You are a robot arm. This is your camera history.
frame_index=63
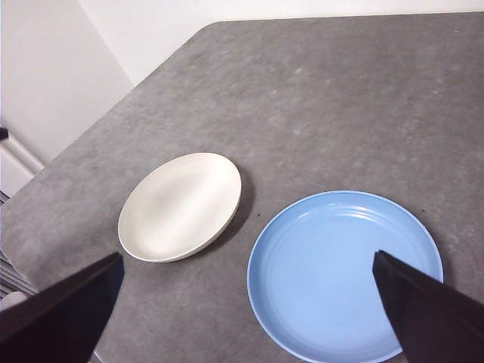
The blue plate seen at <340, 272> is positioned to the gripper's right.
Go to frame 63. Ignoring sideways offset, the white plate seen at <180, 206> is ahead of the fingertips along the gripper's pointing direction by 38 cm.
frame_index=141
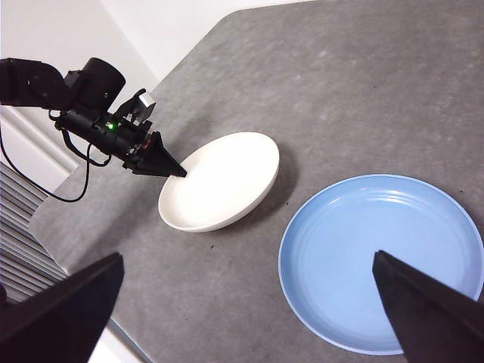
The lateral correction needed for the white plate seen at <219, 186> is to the left.
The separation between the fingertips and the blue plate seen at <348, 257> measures 28 cm.
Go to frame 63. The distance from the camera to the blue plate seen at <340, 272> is 38 cm.
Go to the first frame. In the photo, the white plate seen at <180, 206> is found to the left of the gripper.
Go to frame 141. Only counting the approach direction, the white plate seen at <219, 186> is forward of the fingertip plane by 39 cm.
